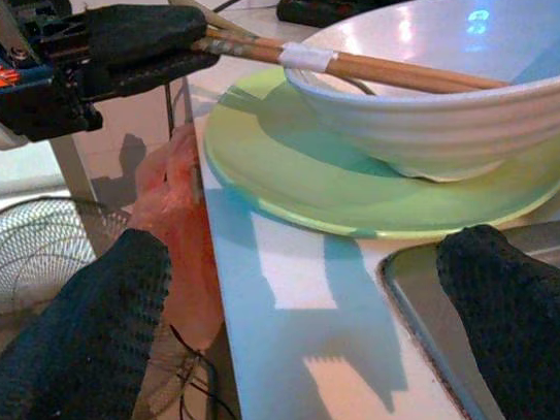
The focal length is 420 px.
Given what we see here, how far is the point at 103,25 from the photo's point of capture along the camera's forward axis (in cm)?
18.9

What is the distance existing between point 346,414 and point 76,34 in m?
0.185

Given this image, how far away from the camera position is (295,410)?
12.9 cm

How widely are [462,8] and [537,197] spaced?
126 mm

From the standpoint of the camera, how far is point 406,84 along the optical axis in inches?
7.53

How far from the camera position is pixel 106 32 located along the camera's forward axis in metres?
0.188

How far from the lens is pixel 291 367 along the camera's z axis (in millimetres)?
141

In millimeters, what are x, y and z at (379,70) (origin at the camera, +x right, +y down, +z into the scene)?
(46, -65, 192)

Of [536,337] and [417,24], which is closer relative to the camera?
[536,337]

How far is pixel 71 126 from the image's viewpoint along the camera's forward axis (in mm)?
198

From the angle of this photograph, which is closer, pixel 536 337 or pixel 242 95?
pixel 536 337

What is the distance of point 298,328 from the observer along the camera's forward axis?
0.505 ft

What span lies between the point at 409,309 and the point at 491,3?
18.6 cm

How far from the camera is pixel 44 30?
7.20 inches

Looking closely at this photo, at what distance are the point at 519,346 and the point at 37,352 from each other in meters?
0.079

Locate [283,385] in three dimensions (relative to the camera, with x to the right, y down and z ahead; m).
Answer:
(0.001, 0.058, 0.136)

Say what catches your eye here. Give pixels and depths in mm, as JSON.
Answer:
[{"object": "sticks", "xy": [366, 67], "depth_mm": 194}]

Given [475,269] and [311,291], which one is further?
[311,291]
